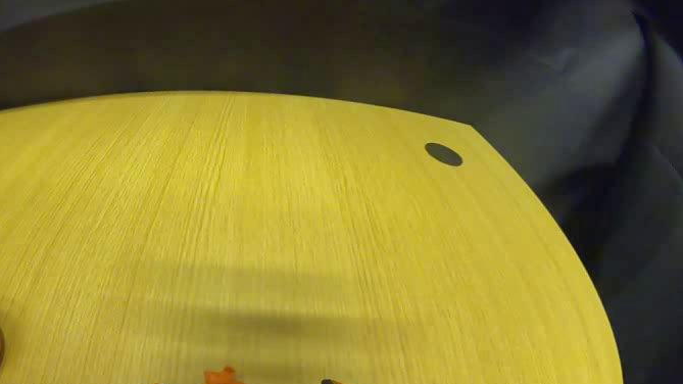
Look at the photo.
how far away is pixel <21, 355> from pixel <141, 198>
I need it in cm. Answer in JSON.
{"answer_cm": 17.6}
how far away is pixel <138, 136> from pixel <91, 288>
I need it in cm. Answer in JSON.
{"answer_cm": 23.0}
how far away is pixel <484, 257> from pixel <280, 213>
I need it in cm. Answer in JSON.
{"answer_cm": 19.5}
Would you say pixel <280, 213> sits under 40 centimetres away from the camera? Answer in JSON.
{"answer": true}
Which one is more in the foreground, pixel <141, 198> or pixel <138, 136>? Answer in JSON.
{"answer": "pixel <141, 198>"}
